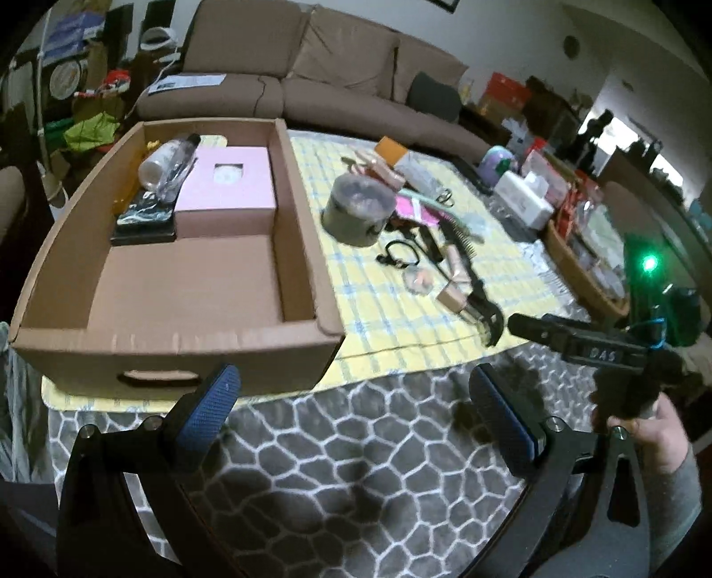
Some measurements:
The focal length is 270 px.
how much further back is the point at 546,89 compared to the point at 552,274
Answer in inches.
42.3
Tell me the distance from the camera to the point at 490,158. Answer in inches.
29.3
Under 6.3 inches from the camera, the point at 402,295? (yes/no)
no
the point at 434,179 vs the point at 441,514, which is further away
point at 434,179
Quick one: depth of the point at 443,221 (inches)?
18.1
